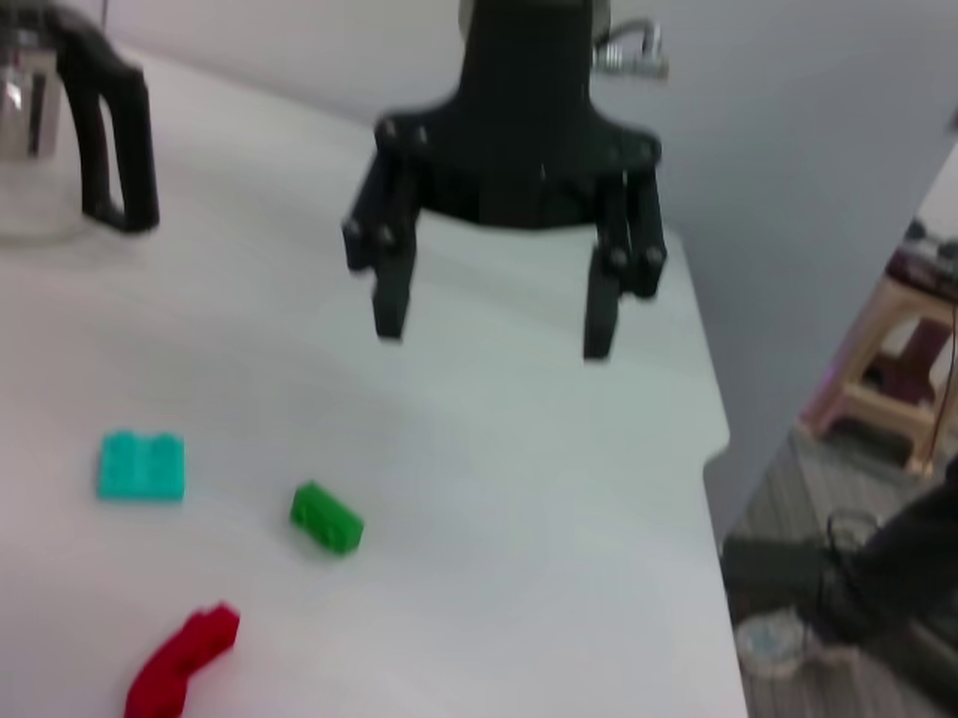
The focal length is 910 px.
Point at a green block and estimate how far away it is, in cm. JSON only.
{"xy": [325, 518], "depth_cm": 36.3}
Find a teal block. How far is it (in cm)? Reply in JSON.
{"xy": [142, 465], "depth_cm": 36.3}
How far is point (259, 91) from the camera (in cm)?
85.3
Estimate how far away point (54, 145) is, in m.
0.501
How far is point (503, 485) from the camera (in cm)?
43.8
